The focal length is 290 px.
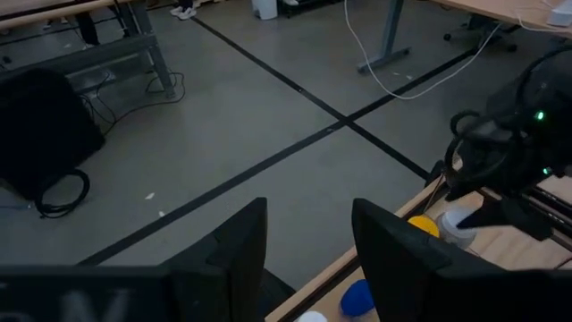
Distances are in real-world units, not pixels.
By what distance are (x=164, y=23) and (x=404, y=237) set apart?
439.6 centimetres

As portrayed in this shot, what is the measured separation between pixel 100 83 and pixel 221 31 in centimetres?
160.3

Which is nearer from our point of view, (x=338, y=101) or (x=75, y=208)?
(x=75, y=208)

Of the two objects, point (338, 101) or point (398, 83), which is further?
point (398, 83)

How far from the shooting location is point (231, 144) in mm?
2084

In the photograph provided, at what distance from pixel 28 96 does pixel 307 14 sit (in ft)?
10.504

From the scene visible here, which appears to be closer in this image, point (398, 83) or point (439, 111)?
point (439, 111)

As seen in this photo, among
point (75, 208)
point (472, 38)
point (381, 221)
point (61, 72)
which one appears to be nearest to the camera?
point (381, 221)

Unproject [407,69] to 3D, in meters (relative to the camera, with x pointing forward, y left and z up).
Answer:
(2.775, -1.148, 0.910)

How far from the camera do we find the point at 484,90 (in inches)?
97.98

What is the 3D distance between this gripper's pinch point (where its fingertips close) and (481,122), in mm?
354

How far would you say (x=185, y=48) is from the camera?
10.515 feet

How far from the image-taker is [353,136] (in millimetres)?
2120

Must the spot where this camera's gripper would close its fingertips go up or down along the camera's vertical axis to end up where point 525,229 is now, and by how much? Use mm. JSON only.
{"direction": "down", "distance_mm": 60}

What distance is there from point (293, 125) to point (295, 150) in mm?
278

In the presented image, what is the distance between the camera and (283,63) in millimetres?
2901

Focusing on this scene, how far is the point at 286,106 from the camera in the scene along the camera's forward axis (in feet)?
7.836

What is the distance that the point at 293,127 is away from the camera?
2201mm

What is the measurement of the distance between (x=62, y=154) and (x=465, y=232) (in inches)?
87.50

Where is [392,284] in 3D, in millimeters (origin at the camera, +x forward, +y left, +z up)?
(77, -28, -32)

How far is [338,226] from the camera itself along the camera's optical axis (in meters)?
1.599

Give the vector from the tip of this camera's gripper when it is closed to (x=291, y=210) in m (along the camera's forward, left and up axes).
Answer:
(1.566, -0.012, -0.252)

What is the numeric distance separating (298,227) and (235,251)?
1.571 metres

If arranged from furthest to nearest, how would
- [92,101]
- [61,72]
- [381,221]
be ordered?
1. [92,101]
2. [61,72]
3. [381,221]

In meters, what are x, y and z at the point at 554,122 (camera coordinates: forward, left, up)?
(0.321, -0.299, 0.047)

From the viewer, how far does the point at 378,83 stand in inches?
102.83

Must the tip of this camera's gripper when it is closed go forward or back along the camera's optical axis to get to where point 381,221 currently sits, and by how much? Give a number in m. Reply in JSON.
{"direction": "back", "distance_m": 0.026}
